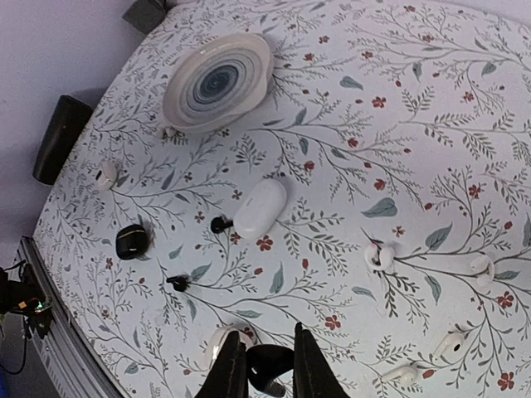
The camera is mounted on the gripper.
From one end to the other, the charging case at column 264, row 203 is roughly 6.5 cm.
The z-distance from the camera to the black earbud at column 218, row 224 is 30.8 cm.
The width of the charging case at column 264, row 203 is 3.5 cm.
